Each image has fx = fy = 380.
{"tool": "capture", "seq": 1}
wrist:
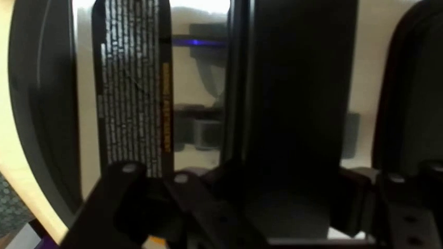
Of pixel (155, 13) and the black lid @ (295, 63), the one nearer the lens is the black lid @ (295, 63).
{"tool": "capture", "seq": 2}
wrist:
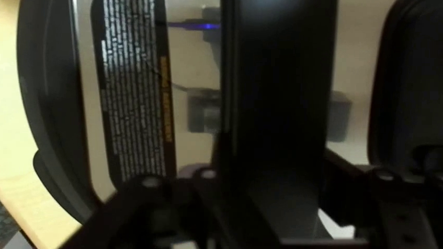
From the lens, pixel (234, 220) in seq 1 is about 0.095 meters away.
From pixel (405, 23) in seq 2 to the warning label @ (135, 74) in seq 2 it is 0.122 meters.
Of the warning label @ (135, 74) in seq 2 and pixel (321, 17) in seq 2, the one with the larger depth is the warning label @ (135, 74) in seq 2.
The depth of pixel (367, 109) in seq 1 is 0.181 meters.
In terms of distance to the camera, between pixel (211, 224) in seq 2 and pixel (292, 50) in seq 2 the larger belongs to pixel (292, 50) in seq 2.
